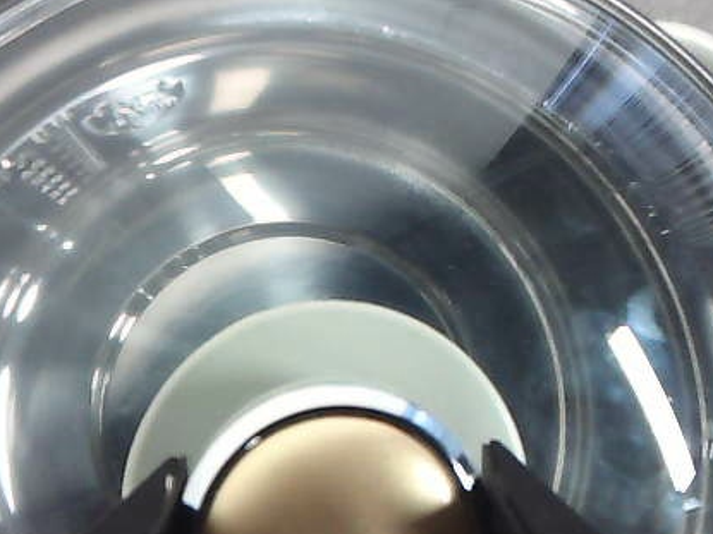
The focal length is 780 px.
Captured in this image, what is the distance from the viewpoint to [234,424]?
4.42 inches

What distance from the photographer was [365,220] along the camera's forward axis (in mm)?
275

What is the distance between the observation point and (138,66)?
0.19m

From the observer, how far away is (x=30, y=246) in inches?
8.43

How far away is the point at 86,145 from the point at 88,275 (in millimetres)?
50

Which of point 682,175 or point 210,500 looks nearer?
point 210,500

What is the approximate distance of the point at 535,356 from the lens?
0.884 feet

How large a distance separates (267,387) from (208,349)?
16 mm

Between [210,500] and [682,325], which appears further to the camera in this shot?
[682,325]

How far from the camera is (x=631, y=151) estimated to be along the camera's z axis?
7.68 inches

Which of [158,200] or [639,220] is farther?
[158,200]

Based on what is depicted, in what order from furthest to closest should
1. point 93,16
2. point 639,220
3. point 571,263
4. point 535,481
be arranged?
point 571,263 > point 639,220 > point 93,16 > point 535,481

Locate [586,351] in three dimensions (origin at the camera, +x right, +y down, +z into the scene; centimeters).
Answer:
(7.4, 2.7, 25.2)

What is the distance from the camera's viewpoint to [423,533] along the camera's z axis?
0.340 ft

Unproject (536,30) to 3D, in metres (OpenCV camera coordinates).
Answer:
(0.042, -0.055, 0.184)

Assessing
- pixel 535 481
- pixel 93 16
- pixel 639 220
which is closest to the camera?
pixel 535 481

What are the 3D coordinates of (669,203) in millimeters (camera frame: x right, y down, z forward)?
(78, -16, 196)

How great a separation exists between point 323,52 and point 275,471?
126 mm

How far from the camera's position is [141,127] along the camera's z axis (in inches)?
8.40

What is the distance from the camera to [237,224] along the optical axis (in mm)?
269

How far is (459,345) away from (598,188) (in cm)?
9.3

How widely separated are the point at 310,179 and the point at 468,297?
0.07m

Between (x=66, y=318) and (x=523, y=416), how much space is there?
0.16 m
